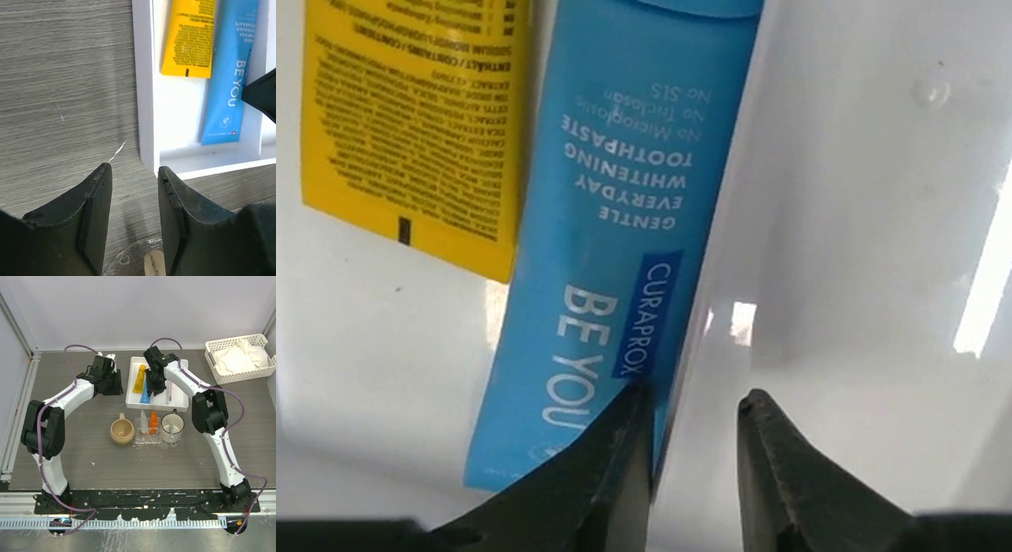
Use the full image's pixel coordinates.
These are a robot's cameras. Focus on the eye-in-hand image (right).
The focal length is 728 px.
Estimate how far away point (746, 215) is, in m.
0.141
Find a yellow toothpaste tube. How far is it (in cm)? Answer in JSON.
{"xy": [417, 70], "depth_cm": 12.0}
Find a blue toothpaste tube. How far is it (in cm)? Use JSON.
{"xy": [617, 188], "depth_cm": 11.6}
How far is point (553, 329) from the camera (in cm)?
13.2
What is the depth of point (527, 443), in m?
0.147
